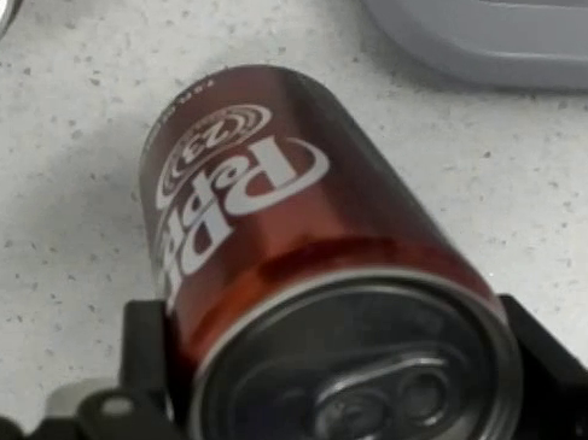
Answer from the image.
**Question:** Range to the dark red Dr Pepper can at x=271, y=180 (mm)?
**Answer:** 163 millimeters

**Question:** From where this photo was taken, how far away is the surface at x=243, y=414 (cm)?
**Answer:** 14.6 centimeters

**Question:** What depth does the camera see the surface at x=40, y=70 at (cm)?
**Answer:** 26.7 centimeters

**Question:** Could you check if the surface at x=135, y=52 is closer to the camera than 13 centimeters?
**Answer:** No

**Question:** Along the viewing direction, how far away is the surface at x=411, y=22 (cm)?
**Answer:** 26.4 centimeters

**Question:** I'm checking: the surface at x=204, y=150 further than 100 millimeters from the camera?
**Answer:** Yes

